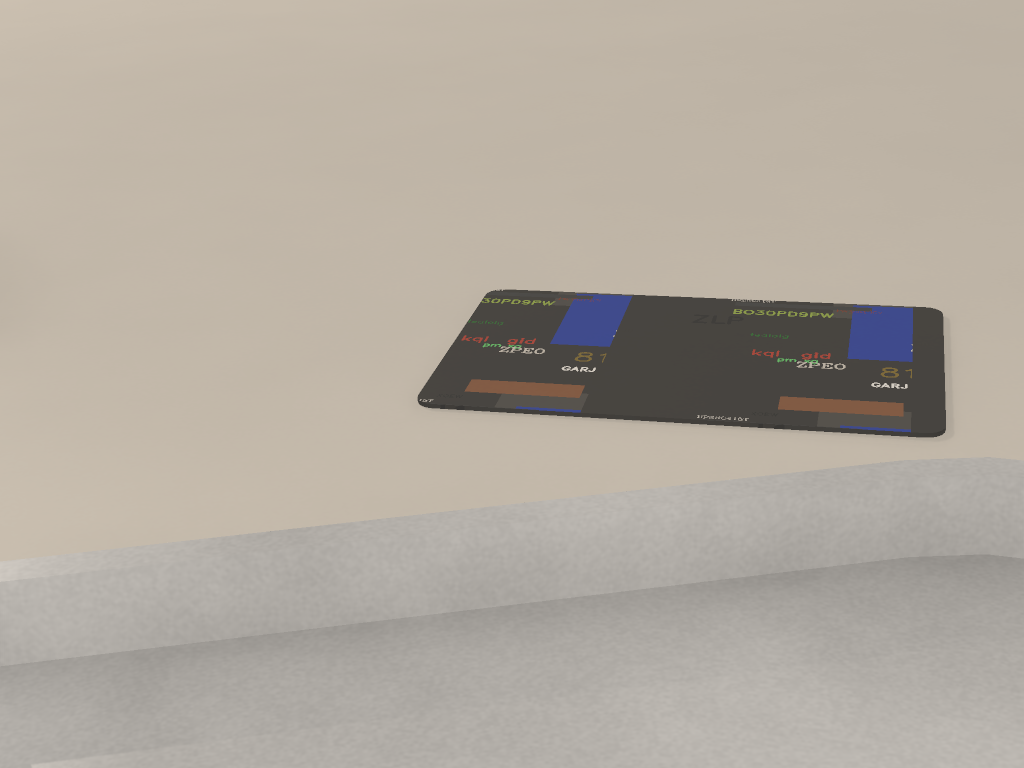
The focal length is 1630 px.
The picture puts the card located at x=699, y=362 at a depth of 28.2 cm.
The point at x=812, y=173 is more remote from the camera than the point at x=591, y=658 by 18.7 cm.
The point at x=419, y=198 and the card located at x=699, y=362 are 11.7 cm apart.
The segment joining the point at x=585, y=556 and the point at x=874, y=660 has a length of 3.8 cm.
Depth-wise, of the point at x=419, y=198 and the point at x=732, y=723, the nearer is the point at x=732, y=723.
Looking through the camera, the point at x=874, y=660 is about 19.3 cm away.
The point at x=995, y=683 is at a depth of 18.8 cm.
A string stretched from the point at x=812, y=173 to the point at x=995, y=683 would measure 21.3 cm.
